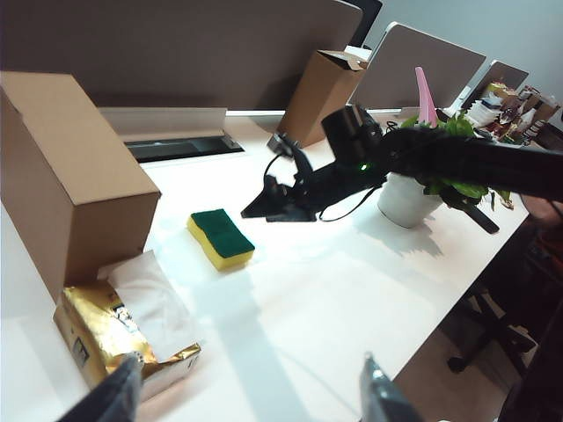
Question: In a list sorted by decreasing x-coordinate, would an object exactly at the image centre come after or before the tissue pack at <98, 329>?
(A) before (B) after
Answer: (A)

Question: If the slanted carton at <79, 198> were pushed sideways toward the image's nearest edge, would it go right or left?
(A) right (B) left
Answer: (B)

